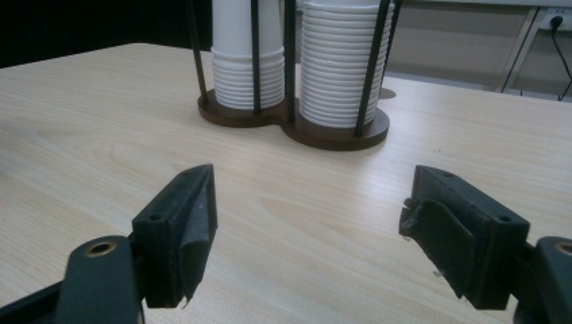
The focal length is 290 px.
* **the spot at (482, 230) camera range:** 6.6 centimetres
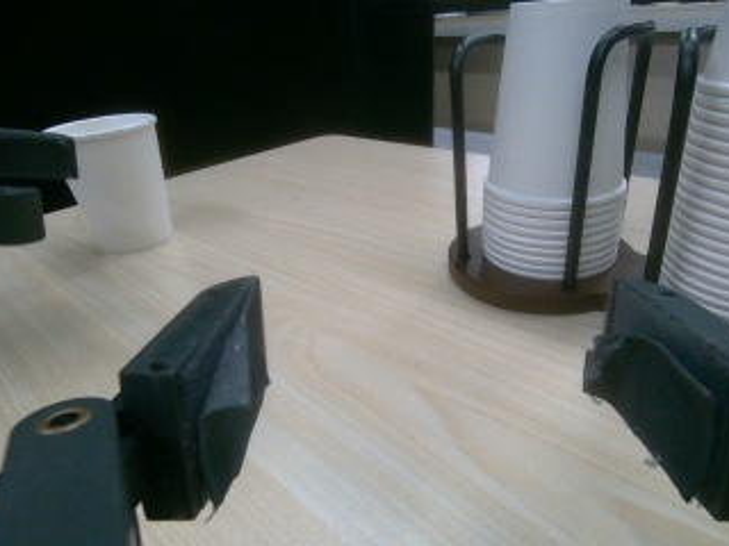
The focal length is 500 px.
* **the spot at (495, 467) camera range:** 17.5 centimetres
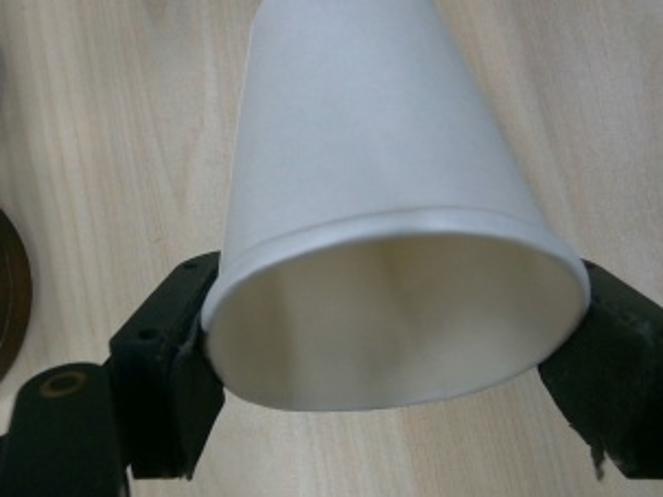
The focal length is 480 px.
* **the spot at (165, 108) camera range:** 20.9 centimetres
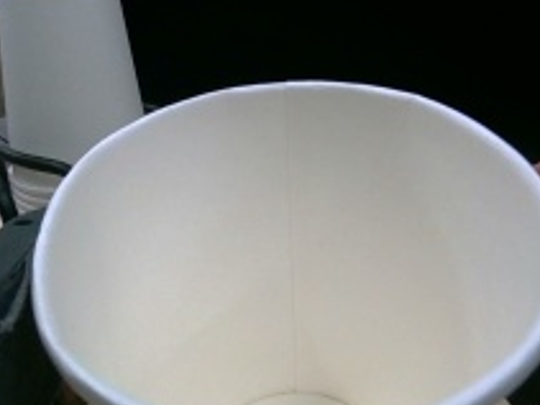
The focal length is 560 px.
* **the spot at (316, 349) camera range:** 13.0 centimetres
